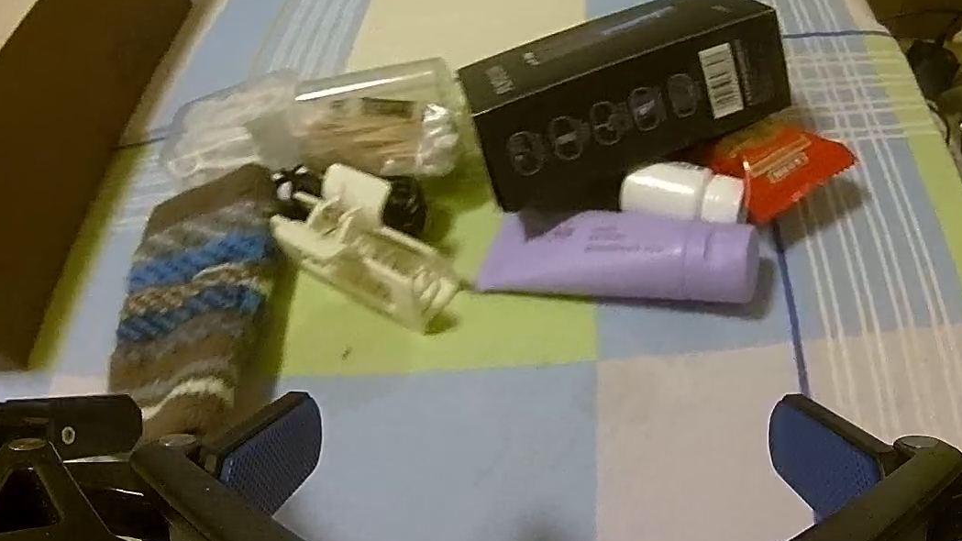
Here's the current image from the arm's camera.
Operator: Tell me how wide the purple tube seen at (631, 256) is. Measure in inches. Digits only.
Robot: 1.3
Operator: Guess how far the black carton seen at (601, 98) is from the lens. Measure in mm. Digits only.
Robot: 249
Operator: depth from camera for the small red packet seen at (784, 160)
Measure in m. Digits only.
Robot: 0.251
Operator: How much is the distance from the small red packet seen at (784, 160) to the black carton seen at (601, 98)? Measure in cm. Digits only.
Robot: 7.4
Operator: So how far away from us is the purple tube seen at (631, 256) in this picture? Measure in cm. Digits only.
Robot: 24.9
